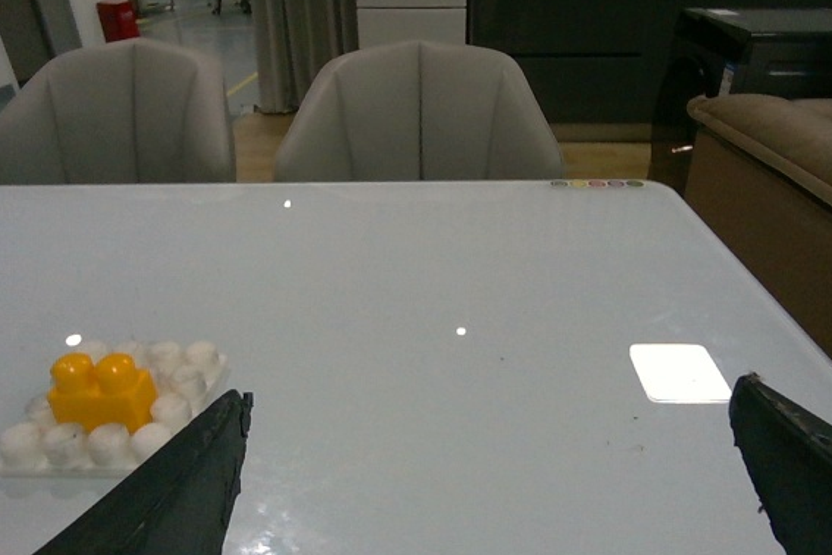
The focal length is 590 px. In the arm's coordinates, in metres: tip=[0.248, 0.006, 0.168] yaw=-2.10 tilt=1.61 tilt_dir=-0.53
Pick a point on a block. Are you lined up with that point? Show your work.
Block: pixel (99, 394)
Going straight down, the gripper lands: below the picture
Offset right in the picture: about -0.242 m
Offset up in the picture: about 0.247 m
Picture right, in the arm's axes = (cos(yaw), sin(yaw)) = (cos(-2.10), sin(-2.10)) = (-0.505, -0.863)
Picture up, in the arm's axes = (-sin(yaw), cos(yaw)) = (0.863, -0.505)
Move = offset right * picture right + offset up * picture up = -0.242 * (-0.505, -0.863) + 0.247 * (0.863, -0.505) = (0.335, 0.084) m
Target = tip + move = (0.248, 0.006) + (0.335, 0.084) = (0.583, 0.090) m
Distance to move = sqrt(0.335^2 + 0.084^2) = 0.345 m
Lined up (within 0.02 m)? 0.345 >= 0.02, so no
